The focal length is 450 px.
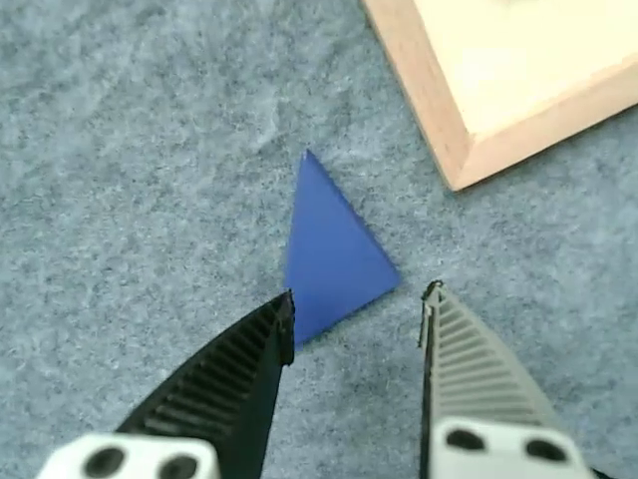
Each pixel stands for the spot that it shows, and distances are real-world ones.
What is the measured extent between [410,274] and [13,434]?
0.164 m

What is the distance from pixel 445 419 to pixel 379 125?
76mm

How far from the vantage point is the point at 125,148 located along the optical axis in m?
0.127

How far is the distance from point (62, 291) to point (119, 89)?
0.228 feet

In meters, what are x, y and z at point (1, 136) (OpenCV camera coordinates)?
(-0.089, -0.029, 0.127)

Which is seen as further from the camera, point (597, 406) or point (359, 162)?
point (597, 406)

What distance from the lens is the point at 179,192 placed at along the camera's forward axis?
0.432 ft

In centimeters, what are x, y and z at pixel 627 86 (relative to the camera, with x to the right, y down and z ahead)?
(7.4, -3.6, 10.7)

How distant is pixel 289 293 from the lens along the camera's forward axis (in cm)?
13.0

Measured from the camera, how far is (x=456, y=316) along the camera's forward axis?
0.111 meters

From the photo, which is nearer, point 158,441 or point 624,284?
point 158,441

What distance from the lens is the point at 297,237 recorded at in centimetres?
13.1

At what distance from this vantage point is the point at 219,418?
8.5cm

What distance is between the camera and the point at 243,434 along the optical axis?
86 mm

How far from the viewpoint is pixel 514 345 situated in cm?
14.4

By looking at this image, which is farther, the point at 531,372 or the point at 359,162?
the point at 531,372

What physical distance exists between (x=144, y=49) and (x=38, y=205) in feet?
0.188

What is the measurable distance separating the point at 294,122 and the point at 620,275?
107 millimetres

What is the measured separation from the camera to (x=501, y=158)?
115 mm

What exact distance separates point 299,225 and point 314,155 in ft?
0.067

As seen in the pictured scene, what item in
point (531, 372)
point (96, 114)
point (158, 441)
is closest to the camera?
point (158, 441)

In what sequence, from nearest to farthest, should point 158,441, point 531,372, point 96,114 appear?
point 158,441 < point 96,114 < point 531,372

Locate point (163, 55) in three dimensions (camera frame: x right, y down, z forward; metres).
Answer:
(-0.040, -0.048, 0.117)
